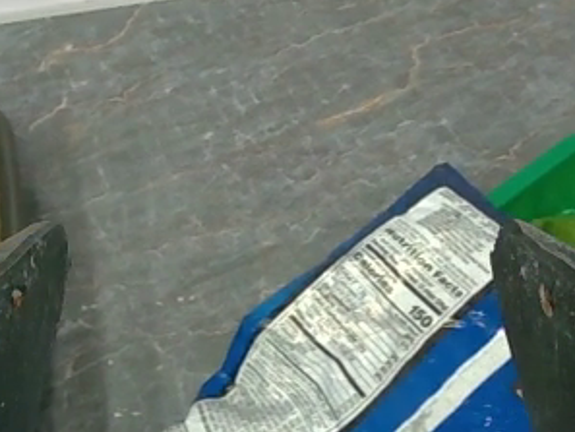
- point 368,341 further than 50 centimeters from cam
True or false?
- False
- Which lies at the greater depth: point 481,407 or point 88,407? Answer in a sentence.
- For point 481,407 versus point 88,407, the deeper object is point 88,407.
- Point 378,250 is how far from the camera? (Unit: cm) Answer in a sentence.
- Seen from the camera, point 378,250 lies at a depth of 38.0 centimeters.
